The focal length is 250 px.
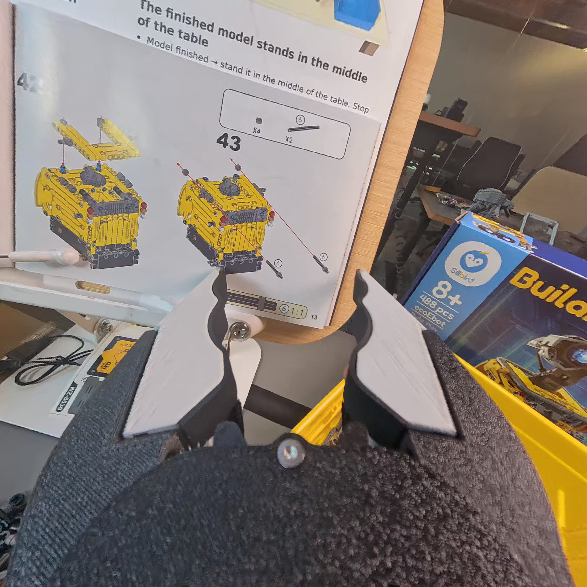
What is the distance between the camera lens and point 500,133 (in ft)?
8.86

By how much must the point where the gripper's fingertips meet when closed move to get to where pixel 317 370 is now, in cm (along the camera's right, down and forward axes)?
(3.2, 11.9, 18.5)

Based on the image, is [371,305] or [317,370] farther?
[317,370]

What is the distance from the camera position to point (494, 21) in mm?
2478

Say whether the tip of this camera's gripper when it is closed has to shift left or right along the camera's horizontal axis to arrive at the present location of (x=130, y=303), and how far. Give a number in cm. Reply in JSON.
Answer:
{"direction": "left", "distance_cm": 9.6}

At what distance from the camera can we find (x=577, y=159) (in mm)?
1071

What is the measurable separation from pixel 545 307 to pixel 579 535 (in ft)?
0.60

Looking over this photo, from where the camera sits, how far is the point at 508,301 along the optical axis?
0.23 meters

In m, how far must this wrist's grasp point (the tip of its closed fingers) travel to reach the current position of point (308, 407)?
0.21

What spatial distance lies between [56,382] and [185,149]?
0.27 m

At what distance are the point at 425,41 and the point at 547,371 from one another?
0.29 meters

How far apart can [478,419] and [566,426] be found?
0.975 ft

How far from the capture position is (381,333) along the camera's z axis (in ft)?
0.29

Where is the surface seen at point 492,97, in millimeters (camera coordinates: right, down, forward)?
(2128, -2096, 2632)

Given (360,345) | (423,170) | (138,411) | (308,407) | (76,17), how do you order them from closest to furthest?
(138,411)
(360,345)
(76,17)
(308,407)
(423,170)

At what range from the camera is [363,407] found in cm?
7.1

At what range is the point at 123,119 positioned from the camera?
0.13 meters

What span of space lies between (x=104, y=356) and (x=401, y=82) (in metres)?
0.35

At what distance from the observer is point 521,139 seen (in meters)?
2.67

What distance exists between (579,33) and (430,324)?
4.18m

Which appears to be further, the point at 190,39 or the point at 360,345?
the point at 190,39

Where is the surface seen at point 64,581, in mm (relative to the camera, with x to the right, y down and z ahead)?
(-34, 43, 37)

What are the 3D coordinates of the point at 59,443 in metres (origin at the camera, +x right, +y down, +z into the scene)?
(-0.054, 0.034, 0.057)

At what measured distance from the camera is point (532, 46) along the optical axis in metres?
2.44

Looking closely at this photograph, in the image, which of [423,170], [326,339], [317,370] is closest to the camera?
[317,370]

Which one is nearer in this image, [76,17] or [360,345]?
[360,345]

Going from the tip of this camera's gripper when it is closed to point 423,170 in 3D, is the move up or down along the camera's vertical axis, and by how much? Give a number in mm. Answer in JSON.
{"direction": "up", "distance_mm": 703}
